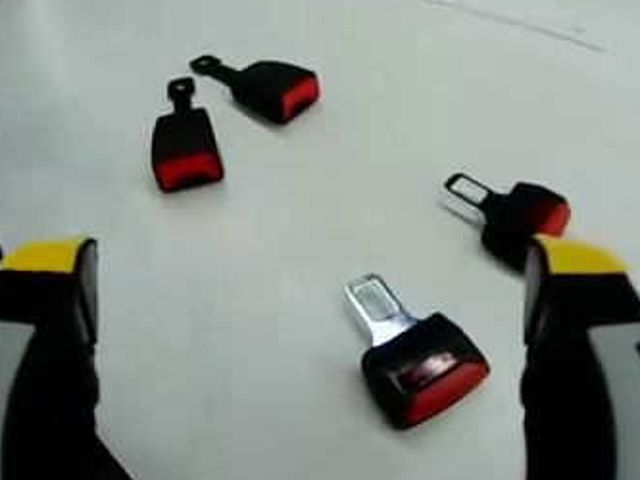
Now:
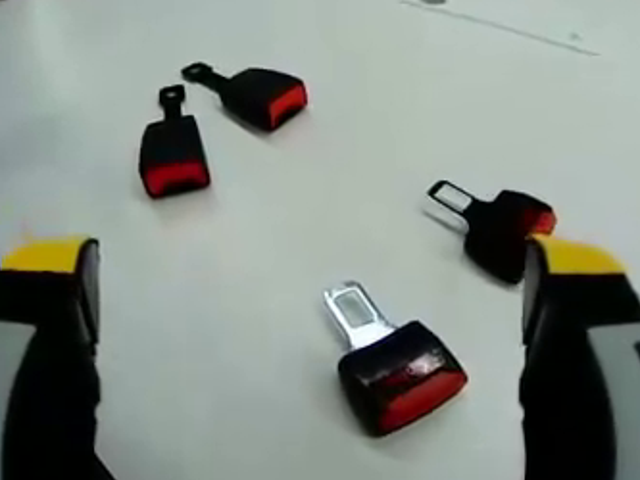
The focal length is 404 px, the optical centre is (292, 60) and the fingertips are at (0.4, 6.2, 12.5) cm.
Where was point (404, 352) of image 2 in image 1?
[427, 344]
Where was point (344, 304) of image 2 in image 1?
[366, 298]
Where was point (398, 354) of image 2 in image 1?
[422, 346]
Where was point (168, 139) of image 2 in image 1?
[178, 132]
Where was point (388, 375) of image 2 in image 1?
[413, 368]
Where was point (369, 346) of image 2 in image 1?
[392, 340]
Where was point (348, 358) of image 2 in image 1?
[372, 352]
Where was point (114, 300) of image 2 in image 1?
[119, 299]
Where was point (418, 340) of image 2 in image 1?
[441, 332]
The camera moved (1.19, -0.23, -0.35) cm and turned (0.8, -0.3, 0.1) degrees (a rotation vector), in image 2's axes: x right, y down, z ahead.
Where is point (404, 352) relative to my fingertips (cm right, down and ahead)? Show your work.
In image 1: (427, 344)
Lens distortion: too large to triangulate
Depth ≈ 14.1 cm
Right of the camera ≈ 5.0 cm
Down from the camera ≈ 13.1 cm
Offset = (right, down, depth) - fingertips = (5.0, 13.1, 14.1) - (0.4, 6.2, 12.5) = (4.6, 6.9, 1.6) cm
Is that point where the fingertips would close? no
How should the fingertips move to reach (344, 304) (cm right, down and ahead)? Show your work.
In image 1: (366, 298)
Lens distortion: too large to triangulate
Depth ≈ 18.7 cm
Right of the camera ≈ 2.8 cm
Down from the camera ≈ 13.1 cm
Offset = (right, down, depth) - fingertips = (2.8, 13.1, 18.7) - (0.4, 6.2, 12.5) = (2.4, 6.9, 6.2) cm
Is that point where the fingertips would close? no
